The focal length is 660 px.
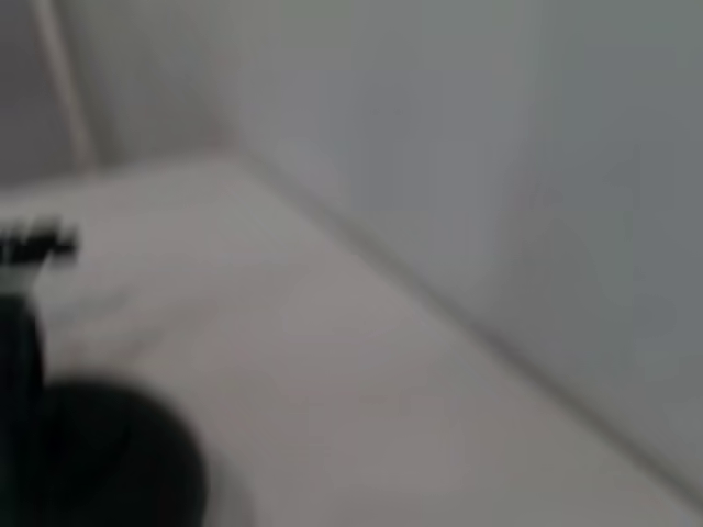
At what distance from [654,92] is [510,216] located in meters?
0.115

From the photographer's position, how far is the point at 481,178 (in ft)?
1.307

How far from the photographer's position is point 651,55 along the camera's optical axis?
28.7 cm

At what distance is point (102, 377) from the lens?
40.9 cm

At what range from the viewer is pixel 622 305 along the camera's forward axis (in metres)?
0.340

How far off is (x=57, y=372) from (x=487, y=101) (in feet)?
0.997

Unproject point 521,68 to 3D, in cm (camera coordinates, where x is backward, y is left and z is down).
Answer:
(-34.7, -8.4, -10.2)

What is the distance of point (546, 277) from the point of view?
1.243ft

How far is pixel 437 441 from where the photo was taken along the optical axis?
1.209 ft

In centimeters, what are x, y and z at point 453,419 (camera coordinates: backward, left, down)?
(-38.2, -5.4, 8.9)

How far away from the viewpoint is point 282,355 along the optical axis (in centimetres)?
42.8

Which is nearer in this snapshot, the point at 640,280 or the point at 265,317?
the point at 640,280

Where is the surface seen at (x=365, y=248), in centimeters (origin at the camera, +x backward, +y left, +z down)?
(-53.4, -0.5, -1.3)

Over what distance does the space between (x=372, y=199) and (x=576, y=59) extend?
0.214 metres

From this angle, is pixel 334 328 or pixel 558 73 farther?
pixel 334 328

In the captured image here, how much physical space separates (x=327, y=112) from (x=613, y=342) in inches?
11.07

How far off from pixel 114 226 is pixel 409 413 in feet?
1.050

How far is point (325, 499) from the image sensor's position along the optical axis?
339mm

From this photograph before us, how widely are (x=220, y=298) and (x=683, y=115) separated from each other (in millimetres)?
320

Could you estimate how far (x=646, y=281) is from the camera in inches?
12.77

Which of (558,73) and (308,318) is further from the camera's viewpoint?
(308,318)
